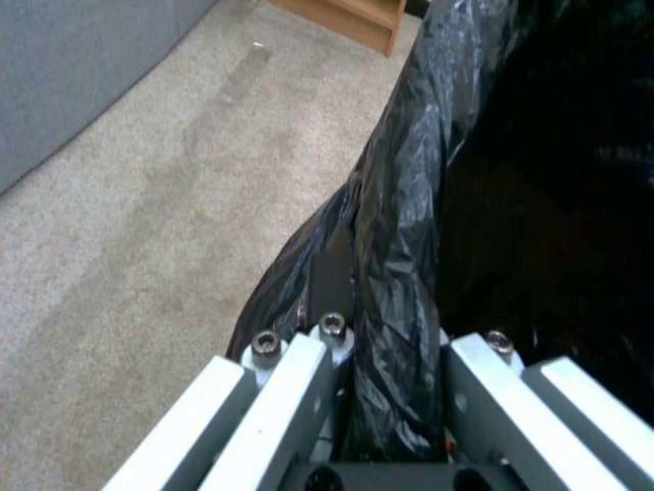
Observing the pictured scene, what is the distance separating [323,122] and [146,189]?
1.156ft

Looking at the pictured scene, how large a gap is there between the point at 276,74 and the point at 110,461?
24.29 inches

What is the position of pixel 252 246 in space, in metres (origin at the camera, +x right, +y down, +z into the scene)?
(-0.106, 0.003, 0.486)

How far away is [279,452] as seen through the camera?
64mm

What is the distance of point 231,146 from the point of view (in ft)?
1.919

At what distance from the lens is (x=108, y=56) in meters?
0.524

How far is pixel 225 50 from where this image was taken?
2.437 ft

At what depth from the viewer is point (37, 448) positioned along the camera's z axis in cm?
30.9

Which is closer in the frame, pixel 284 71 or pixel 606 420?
pixel 606 420

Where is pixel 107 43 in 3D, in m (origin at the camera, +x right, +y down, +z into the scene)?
(-0.339, -0.234, 0.514)

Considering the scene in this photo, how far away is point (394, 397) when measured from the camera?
84 millimetres

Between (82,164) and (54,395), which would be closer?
(54,395)

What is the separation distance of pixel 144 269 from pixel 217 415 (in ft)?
1.358

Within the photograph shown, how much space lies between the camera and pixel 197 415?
70mm

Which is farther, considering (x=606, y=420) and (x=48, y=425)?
(x=48, y=425)

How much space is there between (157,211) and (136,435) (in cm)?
23.9

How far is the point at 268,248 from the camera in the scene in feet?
1.612

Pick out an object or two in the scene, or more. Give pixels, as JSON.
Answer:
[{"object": "crinkly bag", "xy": [402, 273]}]
